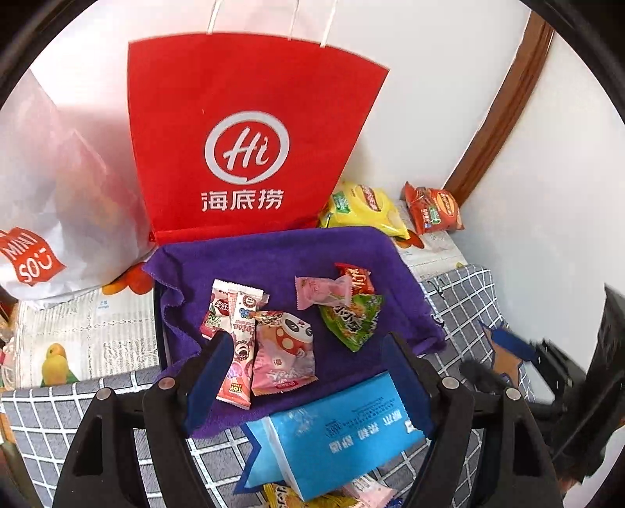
Would a depth camera at this viewpoint give the red sachet @ (358, 277) a lesser depth reading than the pink strip packet @ (240, 347)?
no

Coming at the green crinkled packet @ (353, 320) from the side opposite the pink strip packet @ (240, 347): is that the left or right in the camera image?
right

